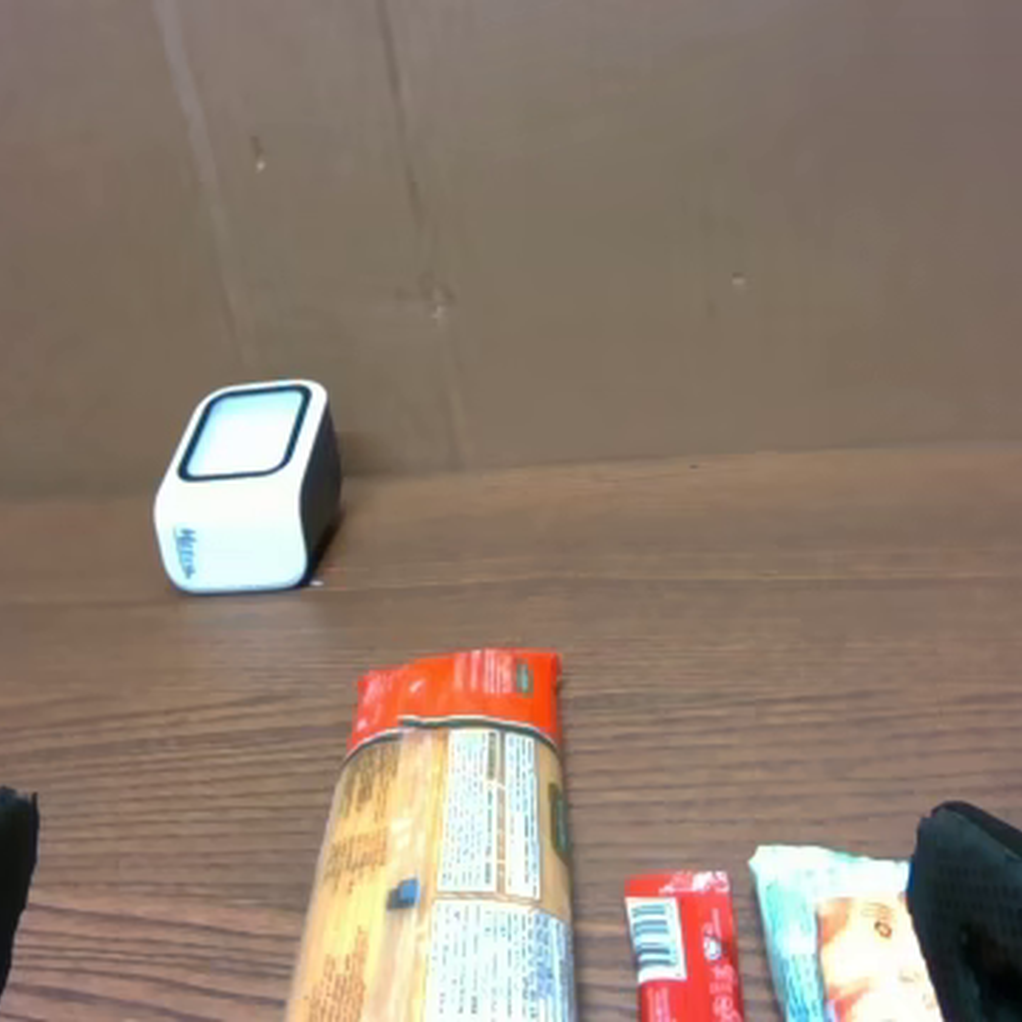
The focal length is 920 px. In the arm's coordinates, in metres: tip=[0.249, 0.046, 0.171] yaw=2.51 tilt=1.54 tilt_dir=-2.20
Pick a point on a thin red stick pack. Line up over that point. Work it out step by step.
Thin red stick pack: pixel (682, 909)
Going straight down, the gripper lands: below the picture
Error right in the picture ≈ 0.039 m
Error up in the picture ≈ 0.133 m
Picture right, in the arm's axes = (cos(yaw), sin(yaw)) = (cos(2.51), sin(2.51)) = (-0.807, 0.590)
Picture up, in the arm's axes = (-sin(yaw), cos(yaw)) = (-0.590, -0.807)
Move = error right × picture right + error up × picture up = 0.039 × (-0.807, 0.590) + 0.133 × (-0.590, -0.807) = (-0.110, -0.084) m
New position = tip + move = (0.249, 0.046) + (-0.110, -0.084) = (0.139, -0.038) m
Distance to move = √((-0.110)² + (-0.084)²) = 0.138 m
Already lined up (within 0.02 m)? 0.138 ≥ 0.02, so no
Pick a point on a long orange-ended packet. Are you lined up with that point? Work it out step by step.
Long orange-ended packet: pixel (435, 941)
Going straight down, the gripper lands: below the picture
Error right in the picture ≈ -0.034 m
Error up in the picture ≈ 0.111 m
Picture right, in the arm's axes = (cos(yaw), sin(yaw)) = (cos(2.51), sin(2.51)) = (-0.807, 0.590)
Picture up, in the arm's axes = (-sin(yaw), cos(yaw)) = (-0.590, -0.807)
Move = error right × picture right + error up × picture up = -0.034 × (-0.807, 0.590) + 0.111 × (-0.590, -0.807) = (-0.038, -0.110) m
New position = tip + move = (0.249, 0.046) + (-0.038, -0.110) = (0.211, -0.064) m
Distance to move = √((-0.038)² + (-0.110)²) = 0.116 m
Lined up (within 0.02 m)? 0.116 ≥ 0.02, so no
